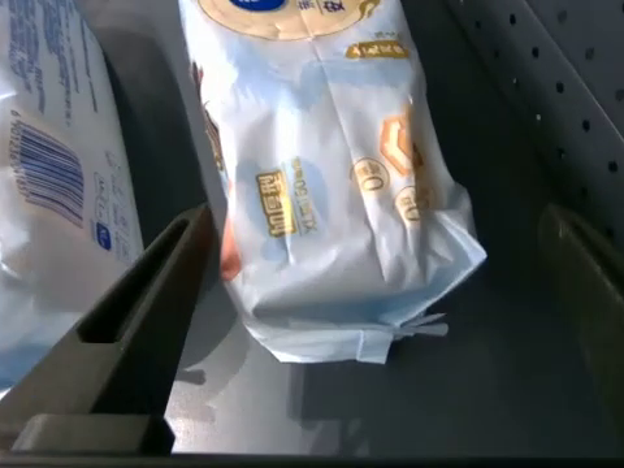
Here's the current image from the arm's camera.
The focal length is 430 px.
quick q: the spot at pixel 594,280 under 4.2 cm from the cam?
nope
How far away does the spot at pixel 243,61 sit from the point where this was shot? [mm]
139 mm
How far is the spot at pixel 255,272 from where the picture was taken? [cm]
12.0 cm
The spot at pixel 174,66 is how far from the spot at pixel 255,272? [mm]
188 mm
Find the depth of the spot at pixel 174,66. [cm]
25.9 cm
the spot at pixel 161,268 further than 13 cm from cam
nope
